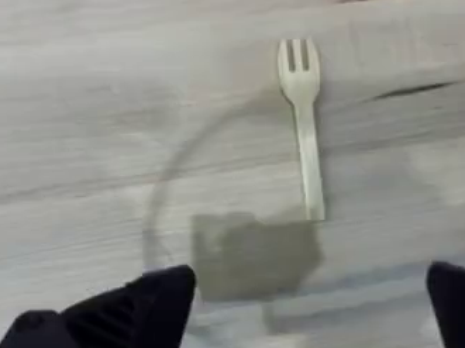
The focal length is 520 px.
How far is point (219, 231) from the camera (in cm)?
32.8
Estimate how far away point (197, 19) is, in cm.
30.9
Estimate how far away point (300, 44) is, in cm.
31.5
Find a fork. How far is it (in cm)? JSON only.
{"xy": [303, 124], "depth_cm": 32.1}
